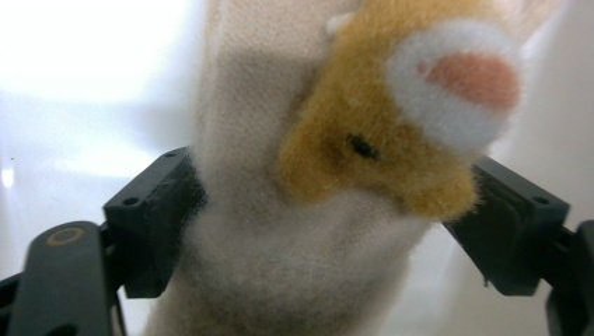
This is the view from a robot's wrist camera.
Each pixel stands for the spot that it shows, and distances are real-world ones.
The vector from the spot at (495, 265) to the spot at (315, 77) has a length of 67 mm.
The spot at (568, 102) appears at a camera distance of 129 mm.
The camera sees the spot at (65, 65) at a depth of 96 mm.
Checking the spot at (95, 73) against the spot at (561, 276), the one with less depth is the spot at (561, 276).
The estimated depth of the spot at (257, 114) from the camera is 62 mm.
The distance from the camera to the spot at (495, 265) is 79 mm.
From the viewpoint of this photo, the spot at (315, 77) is 61 mm away.
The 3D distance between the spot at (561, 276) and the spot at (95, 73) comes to 141 mm.
